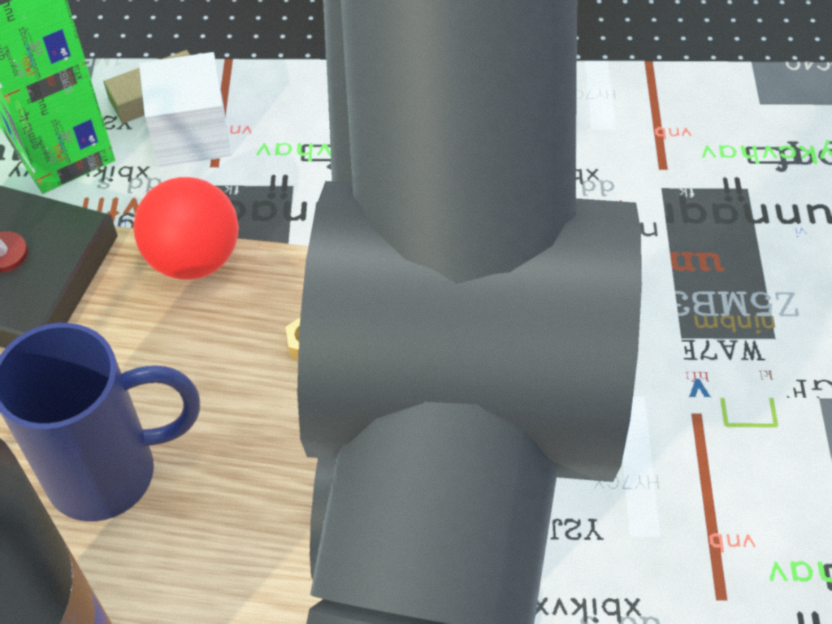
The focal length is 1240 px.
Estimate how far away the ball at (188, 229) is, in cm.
78.3
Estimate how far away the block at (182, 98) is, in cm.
85.0
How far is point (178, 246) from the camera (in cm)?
77.0
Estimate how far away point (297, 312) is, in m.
0.80
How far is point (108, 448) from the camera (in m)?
0.67
